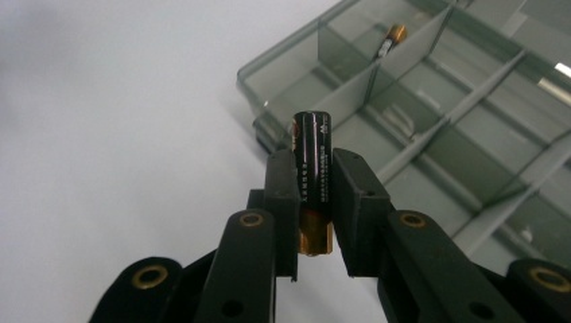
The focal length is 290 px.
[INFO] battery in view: True.
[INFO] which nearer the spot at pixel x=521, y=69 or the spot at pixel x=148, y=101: The spot at pixel x=521, y=69.
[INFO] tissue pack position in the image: Not in view.
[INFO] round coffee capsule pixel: Round coffee capsule not found.
